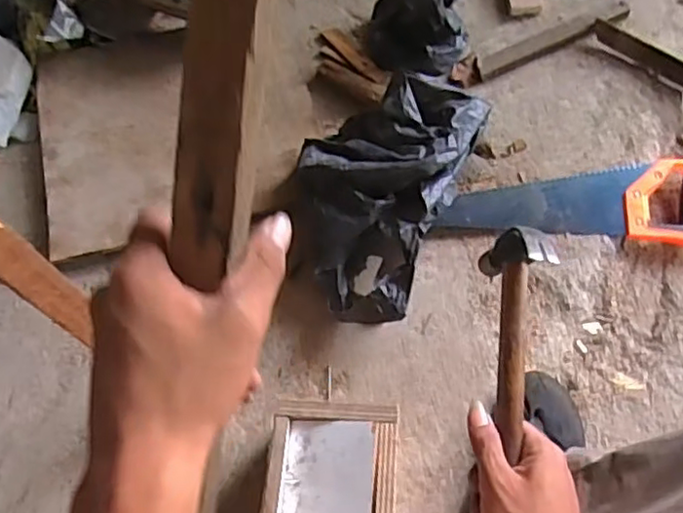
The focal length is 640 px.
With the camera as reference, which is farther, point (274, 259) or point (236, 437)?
point (236, 437)

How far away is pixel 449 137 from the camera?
2.389ft

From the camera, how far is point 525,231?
492 mm

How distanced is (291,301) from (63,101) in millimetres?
471

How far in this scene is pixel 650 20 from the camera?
0.96 m

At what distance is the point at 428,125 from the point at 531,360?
11.91 inches

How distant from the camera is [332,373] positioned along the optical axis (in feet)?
2.46

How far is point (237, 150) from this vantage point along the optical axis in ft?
0.89

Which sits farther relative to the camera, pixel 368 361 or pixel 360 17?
pixel 360 17

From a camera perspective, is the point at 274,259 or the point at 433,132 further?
the point at 433,132

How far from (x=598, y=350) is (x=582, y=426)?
10.0cm

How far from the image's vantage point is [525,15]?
0.98 meters

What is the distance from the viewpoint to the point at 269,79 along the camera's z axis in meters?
0.95

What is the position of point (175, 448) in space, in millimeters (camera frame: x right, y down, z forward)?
(-66, 77, 263)

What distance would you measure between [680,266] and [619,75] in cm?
29.6

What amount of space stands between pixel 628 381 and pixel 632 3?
602mm

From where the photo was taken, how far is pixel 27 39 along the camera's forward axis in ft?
3.22

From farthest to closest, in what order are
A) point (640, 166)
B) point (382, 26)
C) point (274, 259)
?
point (382, 26) > point (640, 166) > point (274, 259)

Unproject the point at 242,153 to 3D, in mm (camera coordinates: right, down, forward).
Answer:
(-42, -44, 275)

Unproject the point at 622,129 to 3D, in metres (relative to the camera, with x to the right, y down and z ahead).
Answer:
(0.391, -0.177, 0.870)

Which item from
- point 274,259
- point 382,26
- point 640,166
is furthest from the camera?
point 382,26

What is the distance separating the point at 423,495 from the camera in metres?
0.68

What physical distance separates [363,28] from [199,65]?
2.553 feet
